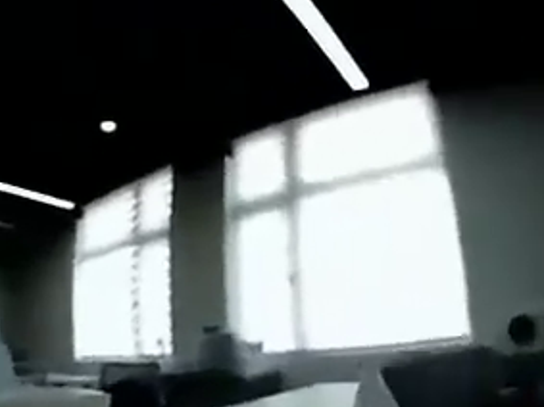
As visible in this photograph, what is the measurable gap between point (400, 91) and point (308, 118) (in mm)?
768

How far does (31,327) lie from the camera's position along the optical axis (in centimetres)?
486.7

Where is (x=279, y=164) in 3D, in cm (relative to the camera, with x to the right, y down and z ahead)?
(5.8, -31.6, 325.2)

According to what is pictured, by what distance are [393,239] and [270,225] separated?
3.207 ft

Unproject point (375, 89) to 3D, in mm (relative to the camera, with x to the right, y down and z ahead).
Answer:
(768, -905, 2989)

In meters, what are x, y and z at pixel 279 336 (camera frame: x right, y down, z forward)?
(0.043, 0.949, 2.793)

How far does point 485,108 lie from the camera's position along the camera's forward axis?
8.142ft

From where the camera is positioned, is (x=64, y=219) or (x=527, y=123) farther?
(x=64, y=219)

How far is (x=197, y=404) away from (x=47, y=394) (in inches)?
79.14

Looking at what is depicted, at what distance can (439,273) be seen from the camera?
2.339 meters

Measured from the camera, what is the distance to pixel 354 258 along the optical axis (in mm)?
2672

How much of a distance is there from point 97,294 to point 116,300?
15.50 inches

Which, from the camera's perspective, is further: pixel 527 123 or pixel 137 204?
pixel 137 204

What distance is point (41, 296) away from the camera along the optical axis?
4849 mm

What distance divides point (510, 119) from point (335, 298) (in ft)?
5.668

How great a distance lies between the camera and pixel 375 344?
2.408 metres

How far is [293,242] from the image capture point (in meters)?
2.960

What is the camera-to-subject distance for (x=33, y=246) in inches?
208.33

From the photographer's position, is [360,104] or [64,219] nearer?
[360,104]

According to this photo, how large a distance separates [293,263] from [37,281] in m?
4.134

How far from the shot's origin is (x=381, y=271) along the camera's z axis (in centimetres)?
254.8

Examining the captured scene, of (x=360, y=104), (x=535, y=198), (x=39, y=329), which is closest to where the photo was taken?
(x=535, y=198)

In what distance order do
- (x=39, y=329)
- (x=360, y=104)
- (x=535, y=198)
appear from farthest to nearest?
(x=39, y=329), (x=360, y=104), (x=535, y=198)
